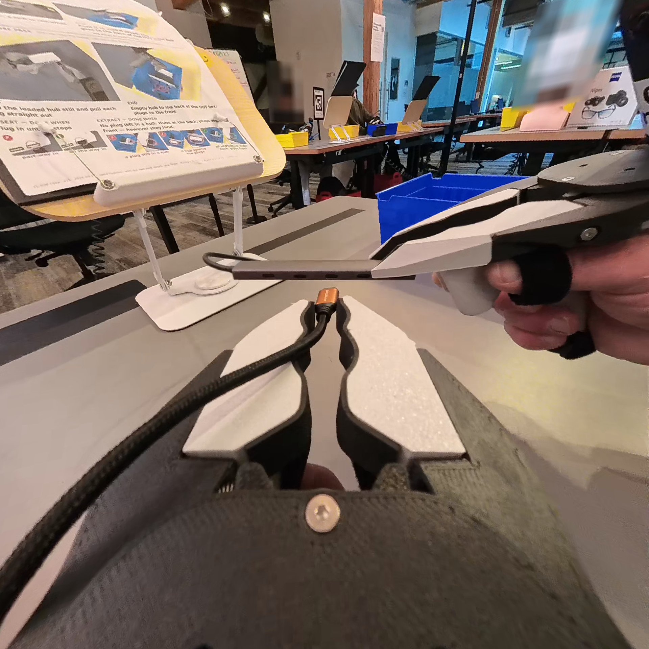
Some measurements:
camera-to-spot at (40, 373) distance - 32.4 centimetres.
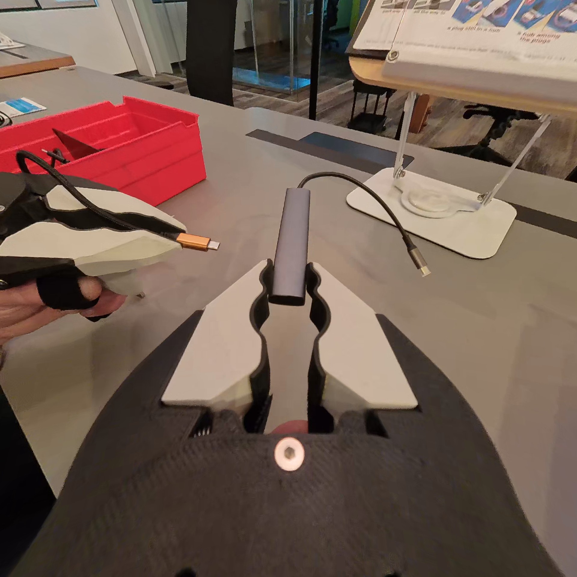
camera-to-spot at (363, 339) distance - 8.2 centimetres.
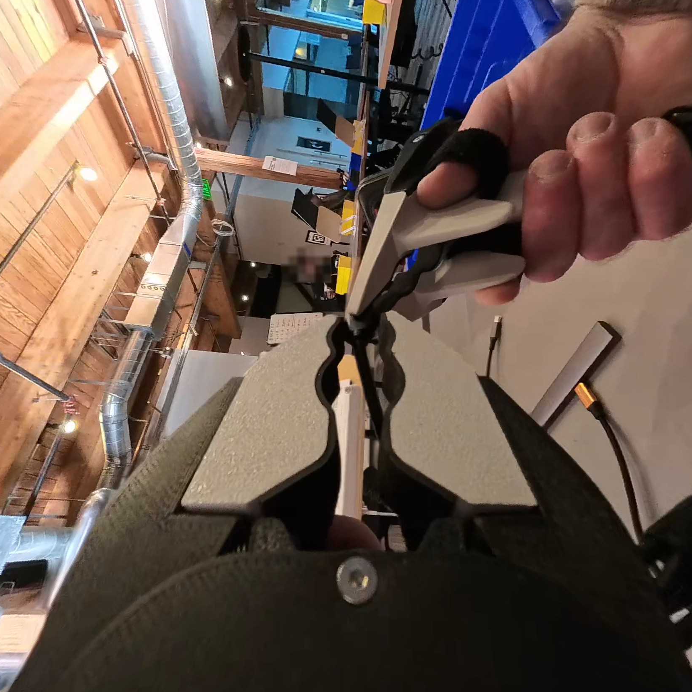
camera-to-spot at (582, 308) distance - 29.1 centimetres.
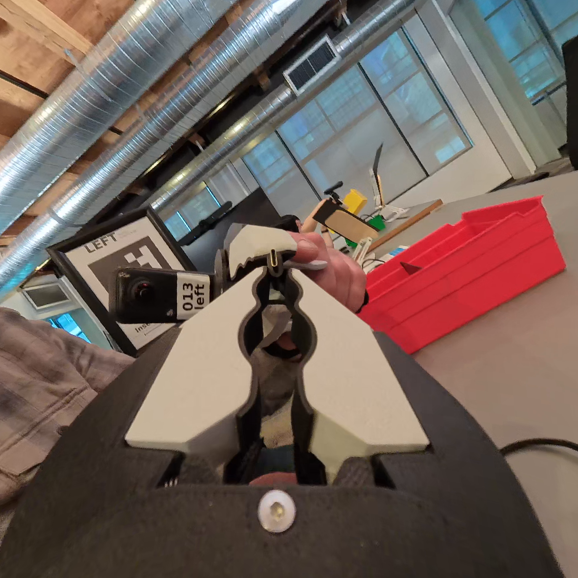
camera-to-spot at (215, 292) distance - 26.2 centimetres.
